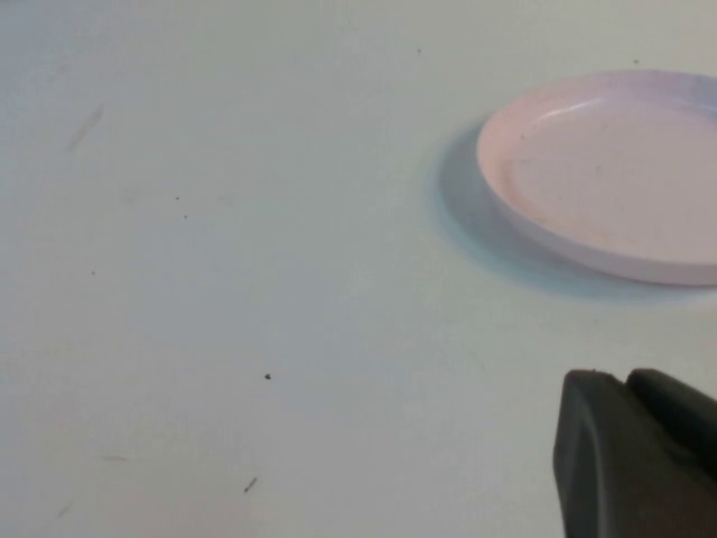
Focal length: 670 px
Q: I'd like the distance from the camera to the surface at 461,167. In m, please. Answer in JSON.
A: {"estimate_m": 0.391}
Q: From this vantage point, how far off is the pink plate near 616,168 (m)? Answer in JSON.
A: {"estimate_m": 0.374}
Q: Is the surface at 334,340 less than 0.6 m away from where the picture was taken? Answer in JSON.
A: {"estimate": true}
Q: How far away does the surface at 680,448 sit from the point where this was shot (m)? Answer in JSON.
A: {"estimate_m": 0.085}
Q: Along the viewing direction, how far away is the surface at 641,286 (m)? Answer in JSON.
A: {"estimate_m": 0.308}
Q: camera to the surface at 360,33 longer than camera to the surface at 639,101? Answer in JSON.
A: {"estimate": true}
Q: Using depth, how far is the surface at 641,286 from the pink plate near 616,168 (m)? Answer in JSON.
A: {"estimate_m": 0.092}
